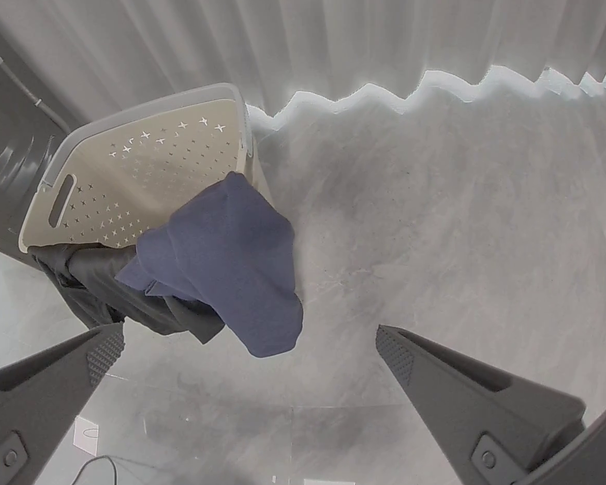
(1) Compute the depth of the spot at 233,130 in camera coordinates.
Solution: 40.3 cm
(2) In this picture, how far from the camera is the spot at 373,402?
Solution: 47.8 cm
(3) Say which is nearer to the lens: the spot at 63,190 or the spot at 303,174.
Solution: the spot at 63,190
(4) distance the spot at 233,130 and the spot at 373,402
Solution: 54.5 cm
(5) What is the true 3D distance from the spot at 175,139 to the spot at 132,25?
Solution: 44.8 cm
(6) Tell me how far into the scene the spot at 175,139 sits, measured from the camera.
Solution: 41.2 cm
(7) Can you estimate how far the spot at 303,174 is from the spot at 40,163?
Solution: 70.8 cm
